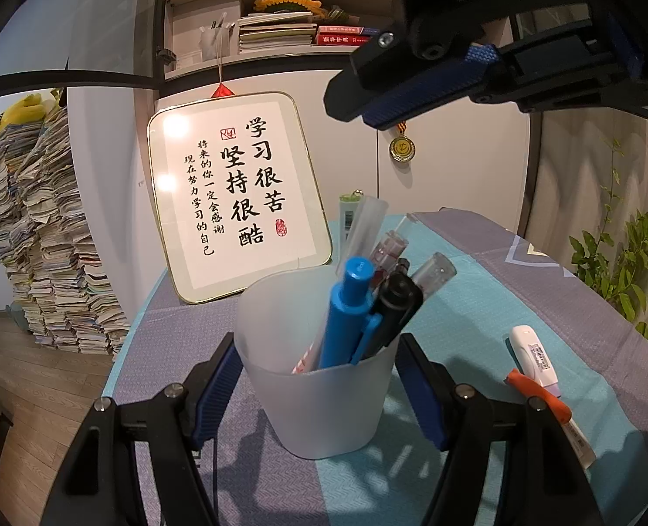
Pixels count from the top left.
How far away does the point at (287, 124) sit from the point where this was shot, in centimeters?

30.5 cm from the camera.

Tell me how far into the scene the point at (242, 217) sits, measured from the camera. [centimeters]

The point at (242, 217) sits about 28.6 cm away.

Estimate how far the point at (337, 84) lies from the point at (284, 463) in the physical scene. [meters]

I get 0.190 m.

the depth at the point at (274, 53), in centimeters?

It's roughly 46.4 cm from the lens.

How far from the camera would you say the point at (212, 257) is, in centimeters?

27.4 cm or so.

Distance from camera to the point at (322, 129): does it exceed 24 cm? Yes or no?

yes

